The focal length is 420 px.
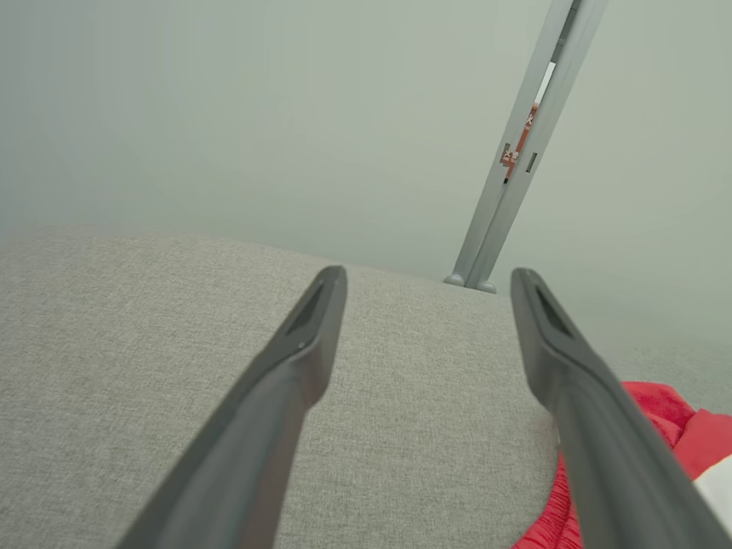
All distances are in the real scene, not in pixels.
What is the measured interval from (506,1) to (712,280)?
693 millimetres

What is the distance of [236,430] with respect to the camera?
6.7 centimetres

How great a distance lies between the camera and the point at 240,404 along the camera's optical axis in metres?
0.070

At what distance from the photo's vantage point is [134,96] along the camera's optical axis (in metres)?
0.667

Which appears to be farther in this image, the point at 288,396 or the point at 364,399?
the point at 364,399

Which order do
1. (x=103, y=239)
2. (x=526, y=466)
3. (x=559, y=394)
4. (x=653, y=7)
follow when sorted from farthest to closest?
1. (x=653, y=7)
2. (x=103, y=239)
3. (x=526, y=466)
4. (x=559, y=394)

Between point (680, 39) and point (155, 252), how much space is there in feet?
2.587

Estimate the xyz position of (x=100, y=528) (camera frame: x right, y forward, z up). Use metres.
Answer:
(-0.118, 0.196, -0.113)

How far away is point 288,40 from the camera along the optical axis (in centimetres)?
61.5

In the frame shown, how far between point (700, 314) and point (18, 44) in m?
1.331

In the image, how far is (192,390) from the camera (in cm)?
26.8

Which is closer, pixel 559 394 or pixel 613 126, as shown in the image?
pixel 559 394

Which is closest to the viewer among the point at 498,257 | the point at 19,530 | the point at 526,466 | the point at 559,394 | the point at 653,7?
the point at 559,394

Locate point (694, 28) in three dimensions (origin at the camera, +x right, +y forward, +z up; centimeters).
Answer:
(51.1, 56.3, 38.6)

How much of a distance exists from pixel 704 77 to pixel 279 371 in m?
0.841

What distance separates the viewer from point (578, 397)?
69mm

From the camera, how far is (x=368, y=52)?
61.5cm

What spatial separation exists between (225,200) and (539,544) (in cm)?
68.3

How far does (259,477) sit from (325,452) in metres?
0.197

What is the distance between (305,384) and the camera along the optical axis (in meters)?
0.080

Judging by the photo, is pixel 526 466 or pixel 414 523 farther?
pixel 526 466

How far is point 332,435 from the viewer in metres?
0.257

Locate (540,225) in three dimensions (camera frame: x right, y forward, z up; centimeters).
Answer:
(32.4, 73.6, 9.0)
